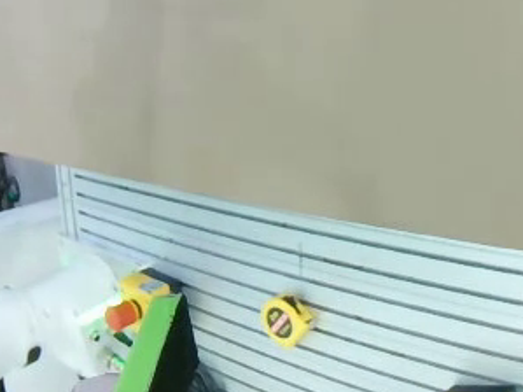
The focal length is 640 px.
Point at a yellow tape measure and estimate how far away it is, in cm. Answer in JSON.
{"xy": [287, 319], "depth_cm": 70.4}
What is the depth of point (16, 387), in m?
1.383
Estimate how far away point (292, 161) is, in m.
0.505
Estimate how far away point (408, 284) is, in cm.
62.8
